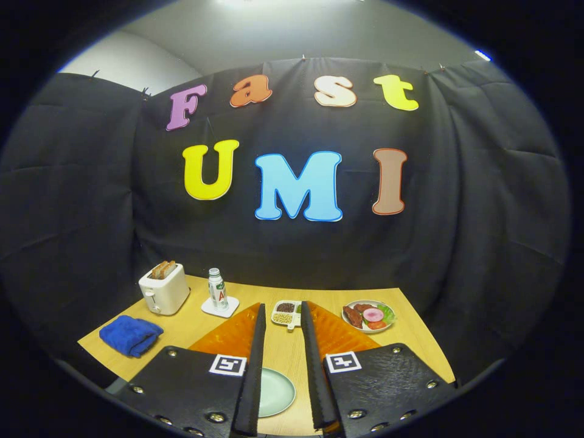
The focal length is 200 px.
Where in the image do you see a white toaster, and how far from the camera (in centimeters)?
(164,289), 56.4 centimeters

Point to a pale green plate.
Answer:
[275, 392]

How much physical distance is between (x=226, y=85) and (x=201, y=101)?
0.550 feet

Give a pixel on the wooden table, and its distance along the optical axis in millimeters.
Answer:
(187, 331), 510 millimeters

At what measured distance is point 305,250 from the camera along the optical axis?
84.9 cm

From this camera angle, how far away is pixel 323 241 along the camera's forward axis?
83.3 centimetres

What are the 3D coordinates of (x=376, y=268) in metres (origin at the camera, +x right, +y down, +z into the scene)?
(0.385, 0.252, 0.822)

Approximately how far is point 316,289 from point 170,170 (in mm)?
1018

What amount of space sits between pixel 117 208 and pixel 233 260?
0.860 m

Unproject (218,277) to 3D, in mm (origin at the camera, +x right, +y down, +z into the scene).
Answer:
(-262, 240, 648)

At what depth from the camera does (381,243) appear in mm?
802

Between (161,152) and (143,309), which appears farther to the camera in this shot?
(161,152)

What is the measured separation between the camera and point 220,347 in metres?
0.077

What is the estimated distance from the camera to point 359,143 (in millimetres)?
744

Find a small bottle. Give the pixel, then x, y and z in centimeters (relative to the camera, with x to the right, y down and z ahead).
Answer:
(216, 289), at (-26.9, 29.3, 64.2)

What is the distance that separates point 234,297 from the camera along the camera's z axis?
0.788 meters

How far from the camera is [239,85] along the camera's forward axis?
76.2 cm

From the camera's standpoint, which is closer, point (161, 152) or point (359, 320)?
point (359, 320)

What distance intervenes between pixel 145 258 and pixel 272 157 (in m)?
1.072

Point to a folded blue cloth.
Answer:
[131, 334]

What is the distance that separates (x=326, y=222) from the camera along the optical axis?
0.818m
